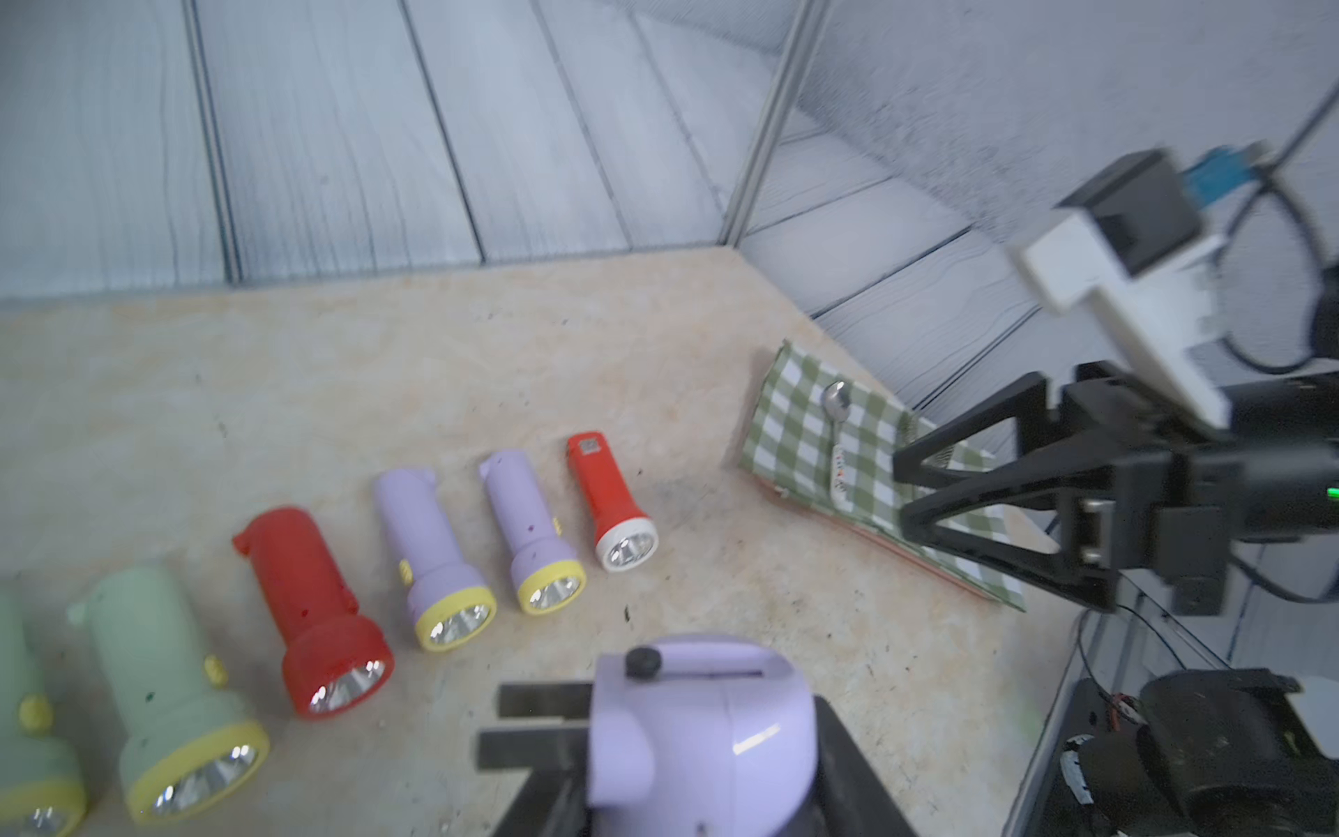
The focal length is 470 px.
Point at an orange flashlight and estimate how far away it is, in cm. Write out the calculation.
Pixel: (625, 530)
Edge pixels: (592, 431), (634, 566)
Size in the image = √((634 − 592)² + (566 − 431)²) = 141 px
Physical size ≈ 11.1 cm
Depth = focal length × physical size / size in the image = 470 × 11.1 / 141 = 37.0 cm
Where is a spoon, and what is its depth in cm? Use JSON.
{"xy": [839, 393], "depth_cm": 56.0}
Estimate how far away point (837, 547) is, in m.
0.453
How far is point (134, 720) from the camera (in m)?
0.204
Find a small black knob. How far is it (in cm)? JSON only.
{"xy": [644, 660], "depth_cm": 8.1}
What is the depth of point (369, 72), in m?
0.411
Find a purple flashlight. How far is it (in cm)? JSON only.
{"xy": [453, 605], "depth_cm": 27.3}
